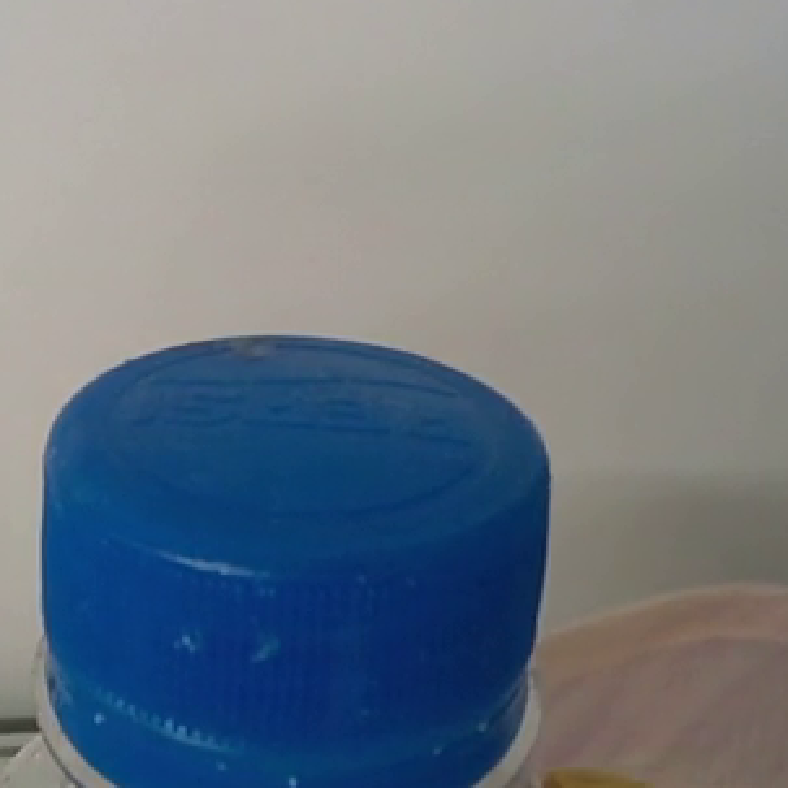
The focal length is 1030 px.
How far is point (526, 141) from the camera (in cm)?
45.1
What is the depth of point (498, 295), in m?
0.502
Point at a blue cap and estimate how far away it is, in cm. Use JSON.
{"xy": [297, 526], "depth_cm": 6.6}
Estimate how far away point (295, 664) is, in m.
0.066
